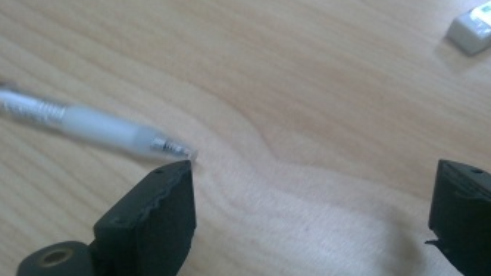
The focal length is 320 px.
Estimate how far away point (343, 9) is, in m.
0.167
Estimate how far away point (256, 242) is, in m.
0.112
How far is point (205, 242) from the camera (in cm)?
11.1
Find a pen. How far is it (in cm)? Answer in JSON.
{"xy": [80, 121], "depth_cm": 12.3}
